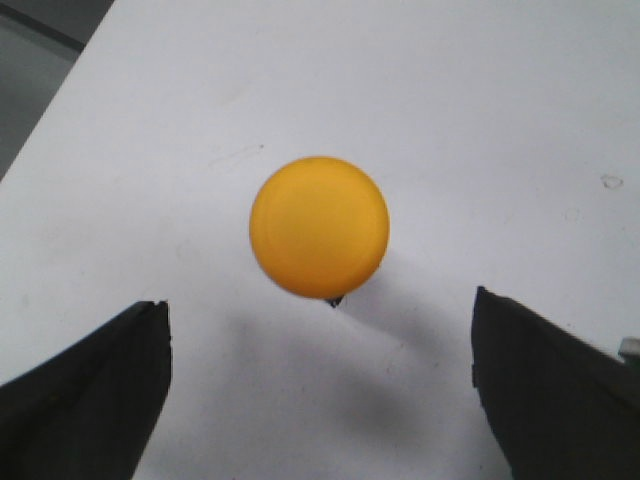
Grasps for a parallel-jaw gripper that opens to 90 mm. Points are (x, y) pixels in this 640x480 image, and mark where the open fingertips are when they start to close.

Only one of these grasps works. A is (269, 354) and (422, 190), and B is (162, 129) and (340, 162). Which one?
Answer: A

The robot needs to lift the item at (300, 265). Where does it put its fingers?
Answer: [[224, 226], [408, 253]]

